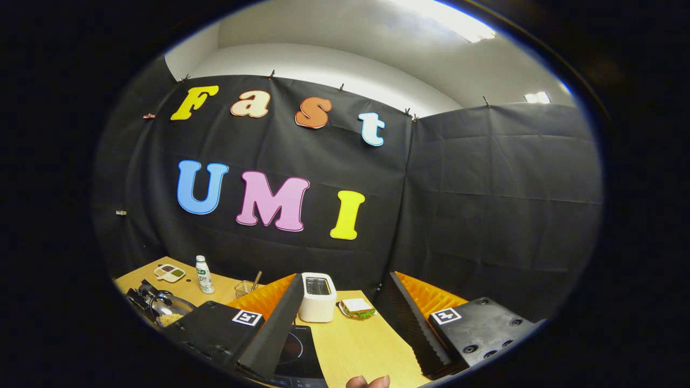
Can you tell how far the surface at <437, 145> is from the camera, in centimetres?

about 114 cm

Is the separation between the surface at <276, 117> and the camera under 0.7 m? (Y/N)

N

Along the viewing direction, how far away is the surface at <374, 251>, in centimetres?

about 109 cm

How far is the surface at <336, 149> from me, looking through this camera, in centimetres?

about 107 cm

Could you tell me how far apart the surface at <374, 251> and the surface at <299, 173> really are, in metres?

about 0.74 m

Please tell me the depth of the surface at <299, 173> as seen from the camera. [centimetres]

about 97 cm

